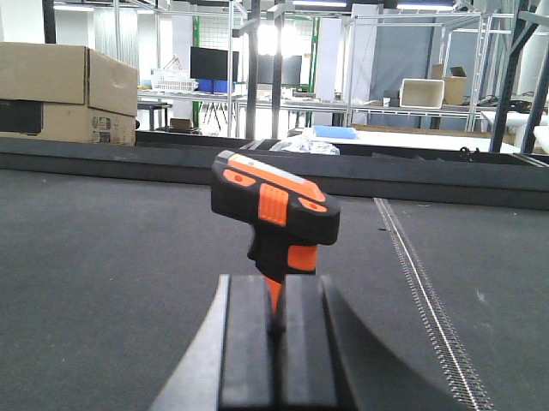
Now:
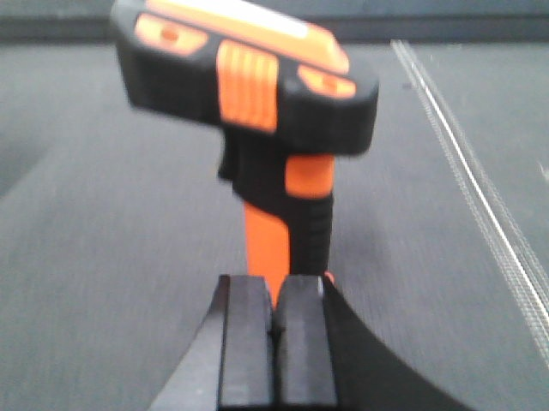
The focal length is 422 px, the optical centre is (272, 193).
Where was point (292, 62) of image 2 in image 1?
[295, 195]
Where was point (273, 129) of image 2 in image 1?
[283, 225]
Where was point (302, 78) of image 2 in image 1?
[300, 202]
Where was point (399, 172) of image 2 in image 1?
[370, 287]
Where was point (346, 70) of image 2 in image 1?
[323, 201]
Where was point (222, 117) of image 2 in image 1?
[259, 217]
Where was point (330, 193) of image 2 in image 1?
[314, 269]
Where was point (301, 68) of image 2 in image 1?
[299, 197]
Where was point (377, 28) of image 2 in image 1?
[362, 187]
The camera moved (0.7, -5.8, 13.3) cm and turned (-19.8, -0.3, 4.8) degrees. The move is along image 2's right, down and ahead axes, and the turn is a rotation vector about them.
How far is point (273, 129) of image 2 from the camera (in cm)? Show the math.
Match in image 1: (283, 225)
Lens distortion: small
With the camera's turn undone = (283, 225) rotated by (19.8, 0.3, -4.8) degrees = (282, 75)
Shift in y = 75 - 129 = -54 px
Pixels from centre = 75 - 193 = -118 px
Depth = (focal length · move down - pixels from centre · move ahead) / shift = (422 · (-5.8) - (-118) · 13.3) / (-54) = (-2447.6 - (-1569.4)) / (-54) = -878.2 / (-54) = 16.3 cm
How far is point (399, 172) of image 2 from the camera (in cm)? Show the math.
Match in image 1: (370, 287)
Lens distortion: small
With the camera's turn undone = (370, 287) rotated by (19.8, 0.3, -4.8) degrees = (372, 131)
Shift in y = 131 - 172 = -41 px
Pixels from centre = 131 - 193 = -62 px
Depth = (focal length · move down - pixels from centre · move ahead) / shift = (422 · (-5.8) - (-62) · 13.3) / (-41) = (-2447.6 - (-824.6)) / (-41) = -1623 / (-41) = 39.6 cm
